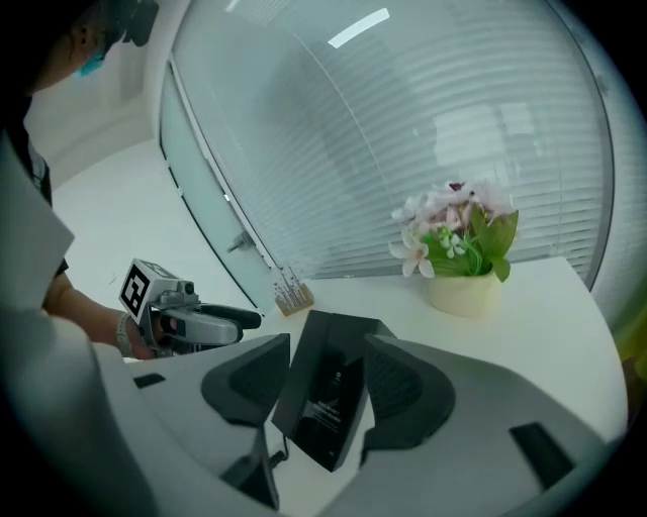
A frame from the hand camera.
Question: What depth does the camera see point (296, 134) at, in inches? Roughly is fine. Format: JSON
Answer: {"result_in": 13}

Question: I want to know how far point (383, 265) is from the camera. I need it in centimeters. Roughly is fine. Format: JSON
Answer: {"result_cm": 41}

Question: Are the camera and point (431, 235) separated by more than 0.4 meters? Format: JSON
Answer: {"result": false}

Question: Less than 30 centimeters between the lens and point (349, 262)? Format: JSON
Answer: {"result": false}

